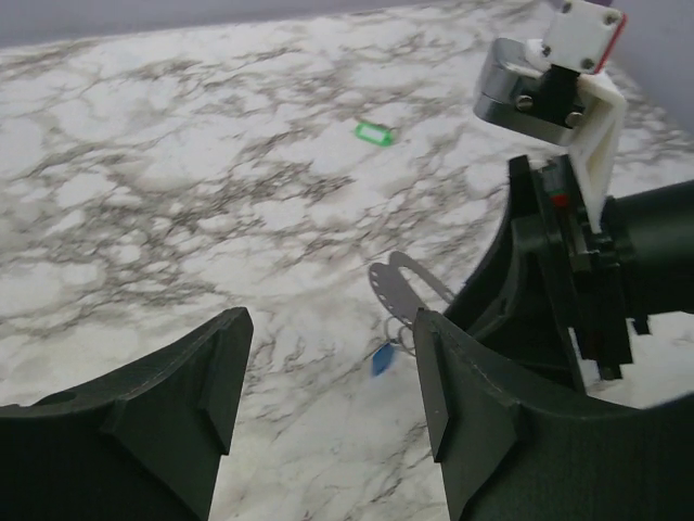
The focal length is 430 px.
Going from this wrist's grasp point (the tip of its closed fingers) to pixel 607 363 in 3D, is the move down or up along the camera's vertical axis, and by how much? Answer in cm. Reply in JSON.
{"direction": "down", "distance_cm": 2.6}

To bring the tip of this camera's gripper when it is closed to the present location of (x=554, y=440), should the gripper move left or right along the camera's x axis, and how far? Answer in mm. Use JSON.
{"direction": "right", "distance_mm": 32}

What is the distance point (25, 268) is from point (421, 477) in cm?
40.4

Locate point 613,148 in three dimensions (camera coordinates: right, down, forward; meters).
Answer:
(0.094, -0.042, 0.151)

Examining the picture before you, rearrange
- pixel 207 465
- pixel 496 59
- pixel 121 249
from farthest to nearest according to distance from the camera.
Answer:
1. pixel 121 249
2. pixel 496 59
3. pixel 207 465

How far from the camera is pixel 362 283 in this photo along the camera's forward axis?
1.435ft

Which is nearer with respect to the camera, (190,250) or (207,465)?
(207,465)

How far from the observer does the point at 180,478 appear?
93 mm

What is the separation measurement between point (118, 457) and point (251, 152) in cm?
47.2

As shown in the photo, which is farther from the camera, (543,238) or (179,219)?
(179,219)

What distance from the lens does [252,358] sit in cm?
38.2

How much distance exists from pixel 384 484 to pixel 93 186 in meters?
0.413

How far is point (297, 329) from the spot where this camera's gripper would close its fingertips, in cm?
26.0

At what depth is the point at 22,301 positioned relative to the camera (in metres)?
0.376

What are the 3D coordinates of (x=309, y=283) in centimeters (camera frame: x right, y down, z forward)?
(-4.1, 1.8, 42.8)

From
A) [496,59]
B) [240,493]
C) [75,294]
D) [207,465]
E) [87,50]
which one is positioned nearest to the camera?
[207,465]

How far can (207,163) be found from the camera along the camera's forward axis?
48.6 cm

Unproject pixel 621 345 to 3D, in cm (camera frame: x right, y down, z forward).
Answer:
(12.0, 3.5, 18.6)

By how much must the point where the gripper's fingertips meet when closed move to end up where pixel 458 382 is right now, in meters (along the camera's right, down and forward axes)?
(0.032, 0.008, -0.051)

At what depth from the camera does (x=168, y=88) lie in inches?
21.16

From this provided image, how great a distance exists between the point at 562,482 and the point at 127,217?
1.527ft

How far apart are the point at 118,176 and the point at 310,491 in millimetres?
374

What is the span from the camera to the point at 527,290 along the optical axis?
0.589ft

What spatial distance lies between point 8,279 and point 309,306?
276mm

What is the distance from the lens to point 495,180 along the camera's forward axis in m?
0.542

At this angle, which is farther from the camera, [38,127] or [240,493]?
[38,127]

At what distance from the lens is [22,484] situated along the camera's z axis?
54mm
